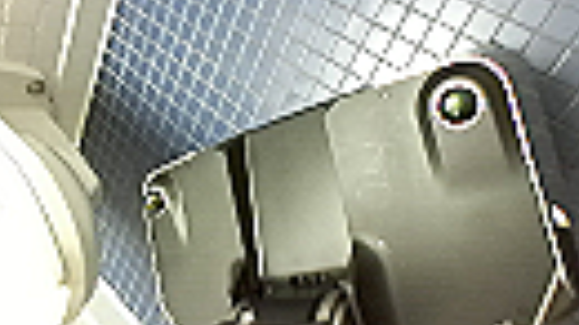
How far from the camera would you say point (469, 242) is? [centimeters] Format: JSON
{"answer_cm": 42.3}
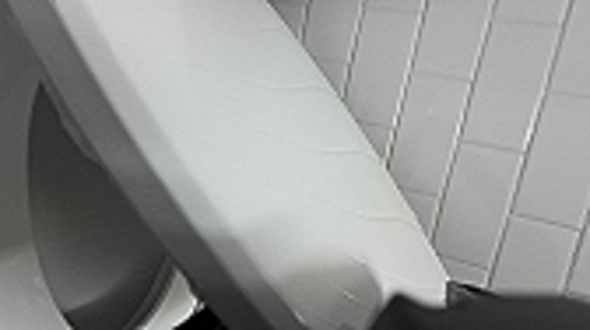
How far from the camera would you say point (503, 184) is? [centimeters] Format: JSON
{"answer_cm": 36.8}
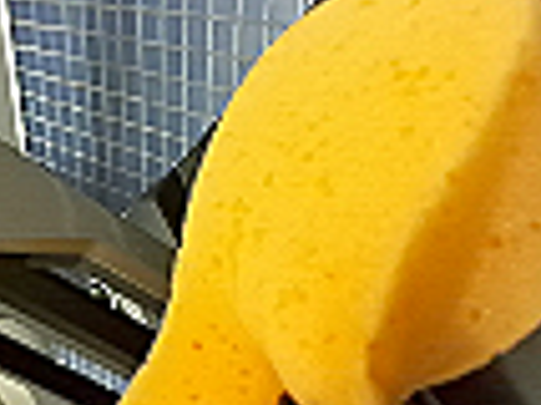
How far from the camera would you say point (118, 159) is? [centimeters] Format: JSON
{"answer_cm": 92.4}
